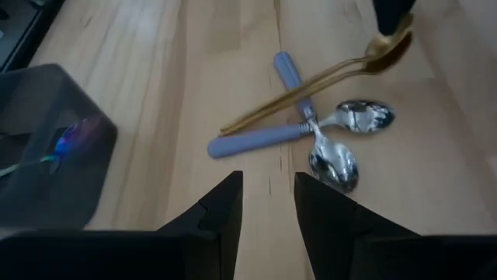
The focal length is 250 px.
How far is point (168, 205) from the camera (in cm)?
21.8
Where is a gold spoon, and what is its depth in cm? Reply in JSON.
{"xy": [387, 47], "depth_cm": 20.4}
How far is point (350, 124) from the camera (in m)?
0.21
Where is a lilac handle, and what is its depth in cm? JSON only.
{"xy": [227, 146], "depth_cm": 22.7}
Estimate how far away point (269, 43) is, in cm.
29.1
